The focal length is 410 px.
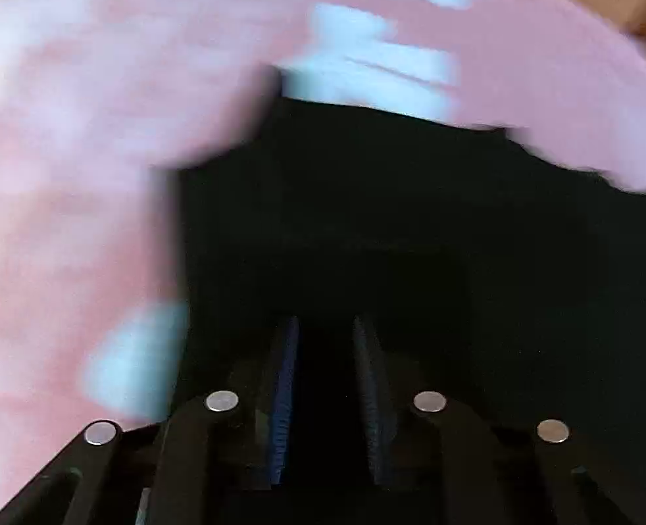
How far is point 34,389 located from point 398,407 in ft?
0.43

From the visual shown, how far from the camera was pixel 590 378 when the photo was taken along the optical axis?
0.487ft

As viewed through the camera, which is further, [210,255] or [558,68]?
[558,68]

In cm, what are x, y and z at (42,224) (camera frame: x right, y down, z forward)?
(-12.2, -1.3, 14.3)

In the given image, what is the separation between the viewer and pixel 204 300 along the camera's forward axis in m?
0.15

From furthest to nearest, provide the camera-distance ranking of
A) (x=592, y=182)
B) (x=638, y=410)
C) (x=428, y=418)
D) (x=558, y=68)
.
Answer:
(x=558, y=68)
(x=592, y=182)
(x=638, y=410)
(x=428, y=418)

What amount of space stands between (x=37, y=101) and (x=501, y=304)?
25.4 centimetres

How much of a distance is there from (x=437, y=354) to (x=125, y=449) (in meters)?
0.12

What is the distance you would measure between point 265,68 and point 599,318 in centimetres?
21.5

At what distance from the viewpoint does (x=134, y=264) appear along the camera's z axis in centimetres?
14.6

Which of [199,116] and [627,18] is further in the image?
[627,18]

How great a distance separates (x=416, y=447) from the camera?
0.239ft

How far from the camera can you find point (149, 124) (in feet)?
0.57

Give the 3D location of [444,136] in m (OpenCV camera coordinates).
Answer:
(0.063, -0.064, 0.194)

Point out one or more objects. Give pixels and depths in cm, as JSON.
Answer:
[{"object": "pink garment", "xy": [28, 120], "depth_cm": 16.0}]

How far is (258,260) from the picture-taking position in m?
0.15

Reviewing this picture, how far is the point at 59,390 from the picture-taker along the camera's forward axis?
0.397 feet

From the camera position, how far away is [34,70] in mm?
172
